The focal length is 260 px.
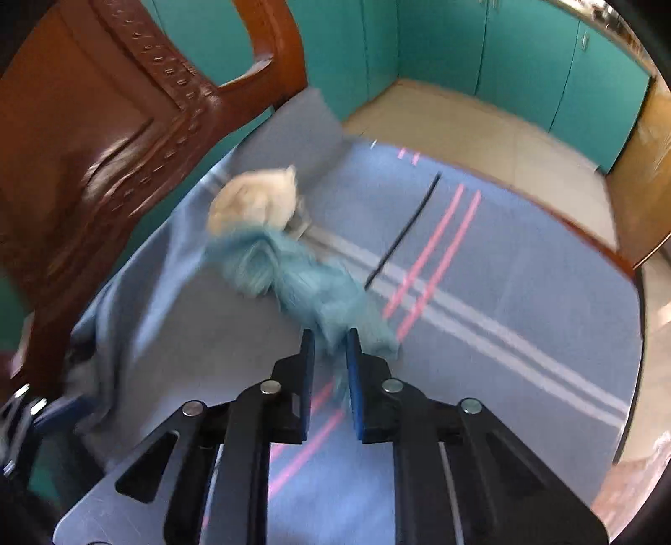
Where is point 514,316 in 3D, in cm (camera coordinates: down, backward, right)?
(2.9, -13.6, 11.9)

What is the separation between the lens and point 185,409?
0.204ft

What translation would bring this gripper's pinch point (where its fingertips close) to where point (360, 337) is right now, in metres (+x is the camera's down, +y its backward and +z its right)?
(-0.001, -0.005, 0.014)

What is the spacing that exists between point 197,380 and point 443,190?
0.763 feet

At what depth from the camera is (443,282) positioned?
0.514ft

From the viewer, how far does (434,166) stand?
7.84 inches

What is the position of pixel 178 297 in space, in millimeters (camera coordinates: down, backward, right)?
(21, -184, -126)

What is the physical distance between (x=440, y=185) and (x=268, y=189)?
0.433ft

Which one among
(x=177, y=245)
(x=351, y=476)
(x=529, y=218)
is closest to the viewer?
(x=351, y=476)

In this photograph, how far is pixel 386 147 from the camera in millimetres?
223

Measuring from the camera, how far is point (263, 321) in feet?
0.54

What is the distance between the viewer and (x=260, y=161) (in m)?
0.20

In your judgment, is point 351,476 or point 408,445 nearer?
point 408,445

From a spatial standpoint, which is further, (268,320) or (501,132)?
(501,132)

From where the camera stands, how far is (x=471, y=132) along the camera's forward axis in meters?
0.88

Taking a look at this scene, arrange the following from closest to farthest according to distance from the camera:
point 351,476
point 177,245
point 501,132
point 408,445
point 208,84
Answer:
point 408,445, point 351,476, point 208,84, point 177,245, point 501,132

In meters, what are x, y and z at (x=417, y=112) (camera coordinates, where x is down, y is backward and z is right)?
(-0.736, -0.979, 0.392)

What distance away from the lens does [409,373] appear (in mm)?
136

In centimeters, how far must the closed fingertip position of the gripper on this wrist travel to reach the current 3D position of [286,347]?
4.1

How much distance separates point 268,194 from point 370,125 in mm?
1003

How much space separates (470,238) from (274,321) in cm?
14.7

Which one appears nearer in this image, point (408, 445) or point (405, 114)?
point (408, 445)

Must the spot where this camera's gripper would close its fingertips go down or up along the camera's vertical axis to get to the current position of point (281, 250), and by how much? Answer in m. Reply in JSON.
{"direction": "up", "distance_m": 0.049}

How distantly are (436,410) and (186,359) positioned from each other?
16.7cm

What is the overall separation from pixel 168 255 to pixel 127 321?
7.3cm

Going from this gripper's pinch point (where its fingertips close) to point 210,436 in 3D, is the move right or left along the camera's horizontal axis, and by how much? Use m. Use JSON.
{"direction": "left", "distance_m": 0.038}

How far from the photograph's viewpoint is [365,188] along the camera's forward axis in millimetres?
202
